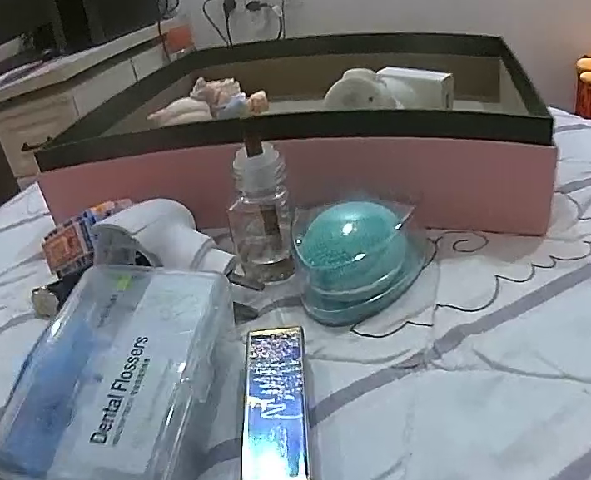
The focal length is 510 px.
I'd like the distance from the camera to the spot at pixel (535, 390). 14.8 centimetres
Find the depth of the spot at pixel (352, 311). 19.5 centimetres
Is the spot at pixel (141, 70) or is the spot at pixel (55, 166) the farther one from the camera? the spot at pixel (141, 70)
